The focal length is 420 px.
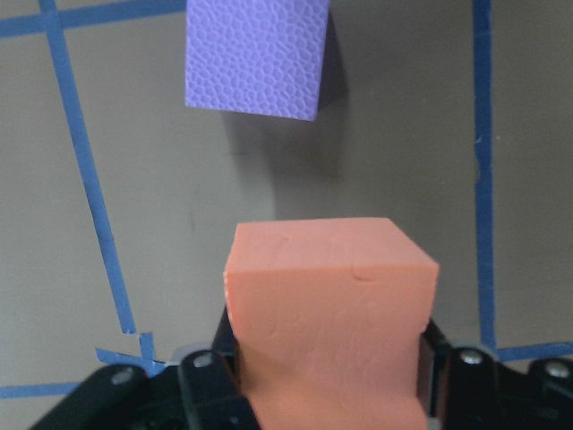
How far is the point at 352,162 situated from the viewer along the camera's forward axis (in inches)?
10.04

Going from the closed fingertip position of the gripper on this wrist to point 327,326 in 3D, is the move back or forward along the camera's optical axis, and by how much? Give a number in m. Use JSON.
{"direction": "back", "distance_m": 0.033}

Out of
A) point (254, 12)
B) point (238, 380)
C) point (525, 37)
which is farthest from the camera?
point (525, 37)

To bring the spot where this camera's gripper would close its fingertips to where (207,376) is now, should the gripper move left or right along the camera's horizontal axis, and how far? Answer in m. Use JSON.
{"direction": "left", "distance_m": 0.032}

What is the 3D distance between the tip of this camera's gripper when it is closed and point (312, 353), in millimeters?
31

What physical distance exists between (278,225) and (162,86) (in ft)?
0.462

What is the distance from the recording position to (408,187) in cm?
25.8

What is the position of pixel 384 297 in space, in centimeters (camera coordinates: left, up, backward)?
(-2.7, -2.5, -12.4)

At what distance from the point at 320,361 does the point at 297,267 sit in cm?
3.3

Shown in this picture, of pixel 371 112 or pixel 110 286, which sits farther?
pixel 110 286

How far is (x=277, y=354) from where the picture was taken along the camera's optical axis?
127 millimetres

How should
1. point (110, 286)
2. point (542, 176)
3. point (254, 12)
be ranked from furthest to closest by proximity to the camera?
point (110, 286), point (542, 176), point (254, 12)

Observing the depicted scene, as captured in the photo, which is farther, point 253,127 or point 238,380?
point 253,127

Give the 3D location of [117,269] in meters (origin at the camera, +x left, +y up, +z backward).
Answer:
(0.119, -0.037, -0.282)

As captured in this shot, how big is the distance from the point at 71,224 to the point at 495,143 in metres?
0.271

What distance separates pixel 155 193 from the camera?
0.873ft

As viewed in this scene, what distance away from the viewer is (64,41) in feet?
0.797

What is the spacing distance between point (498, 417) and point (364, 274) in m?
0.051

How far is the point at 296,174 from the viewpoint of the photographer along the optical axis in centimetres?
25.8

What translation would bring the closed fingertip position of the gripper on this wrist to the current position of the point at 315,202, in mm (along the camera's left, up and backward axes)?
(-2, 45, -104)

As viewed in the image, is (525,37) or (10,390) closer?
(525,37)

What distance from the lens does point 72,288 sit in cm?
28.8

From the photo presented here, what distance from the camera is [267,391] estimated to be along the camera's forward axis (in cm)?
13.1

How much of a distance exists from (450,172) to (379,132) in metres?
0.050

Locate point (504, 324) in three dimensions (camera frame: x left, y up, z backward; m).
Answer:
(-0.141, -0.075, -0.281)

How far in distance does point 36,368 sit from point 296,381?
0.268 metres

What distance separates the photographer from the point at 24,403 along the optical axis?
319 mm
